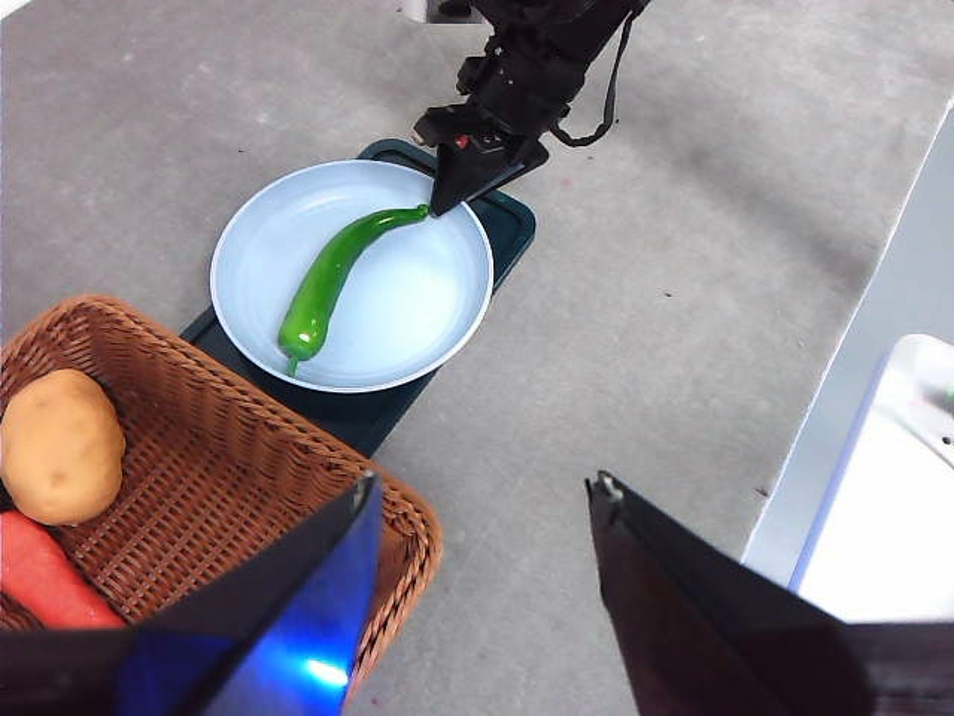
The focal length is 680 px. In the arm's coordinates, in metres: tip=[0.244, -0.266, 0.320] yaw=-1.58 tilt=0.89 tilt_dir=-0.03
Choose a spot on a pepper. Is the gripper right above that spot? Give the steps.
Pepper: at (336, 275)
Spot straight below the gripper: (480, 673)
Gap right in the picture ≈ -0.105 m
Gap up in the picture ≈ 0.258 m
Picture right, in the arm's axes = (cos(yaw), sin(yaw)) = (cos(-1.58), sin(-1.58)) = (-0.009, -1.000)
Picture up, in the arm's axes = (-sin(yaw), cos(yaw)) = (1.000, -0.009)
Move = gap right · picture right + gap up · picture up = -0.105 · (-0.009, -1.000) + 0.258 · (1.000, -0.009) = (0.259, 0.103) m
Target = tip + move = (0.244, -0.266) + (0.259, 0.103) = (0.503, -0.163) m
Distance to move = √(0.259² + 0.103²) = 0.279 m
Lined up (within 0.02 m)? 0.279 ≥ 0.02, so no
